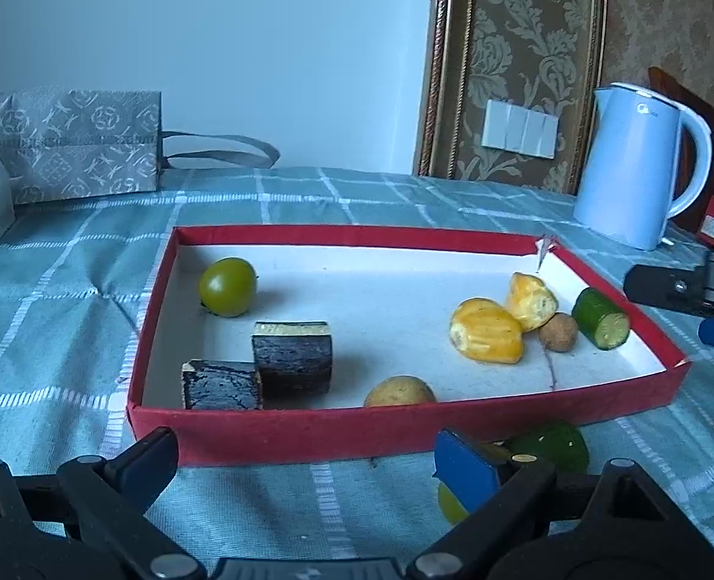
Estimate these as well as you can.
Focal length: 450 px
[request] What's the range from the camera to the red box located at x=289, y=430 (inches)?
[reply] Roughly 6.3 in
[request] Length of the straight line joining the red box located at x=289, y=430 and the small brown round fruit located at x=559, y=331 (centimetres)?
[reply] Roughly 19.6 cm
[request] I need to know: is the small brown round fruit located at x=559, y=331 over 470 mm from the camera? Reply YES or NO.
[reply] NO
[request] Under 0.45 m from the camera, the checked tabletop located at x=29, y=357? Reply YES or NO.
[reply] YES
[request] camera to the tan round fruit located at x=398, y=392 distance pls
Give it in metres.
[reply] Roughly 0.184 m
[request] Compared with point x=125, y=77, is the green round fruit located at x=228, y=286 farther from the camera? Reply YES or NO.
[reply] NO
